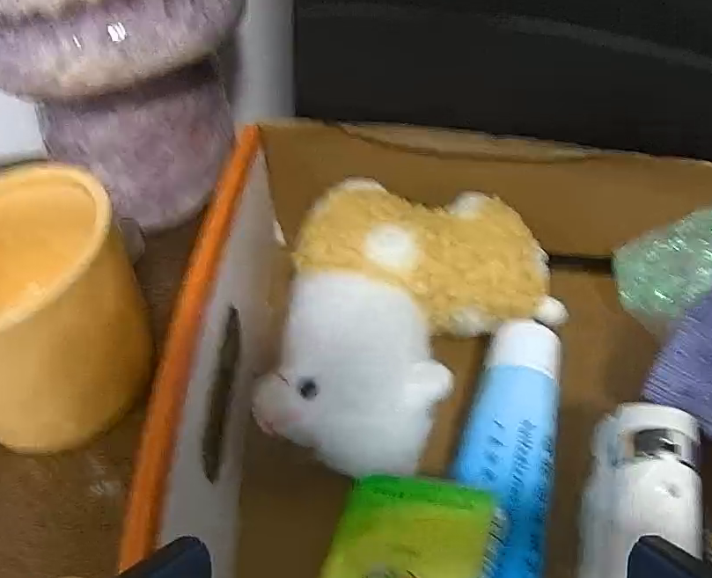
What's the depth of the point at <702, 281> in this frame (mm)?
255 millimeters
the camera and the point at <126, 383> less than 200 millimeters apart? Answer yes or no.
no
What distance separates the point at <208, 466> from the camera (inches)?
7.8 inches
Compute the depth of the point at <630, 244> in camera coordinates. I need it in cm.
28.7 centimeters
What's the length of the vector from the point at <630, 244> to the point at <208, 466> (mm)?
210 millimeters
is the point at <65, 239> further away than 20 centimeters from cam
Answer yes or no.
yes
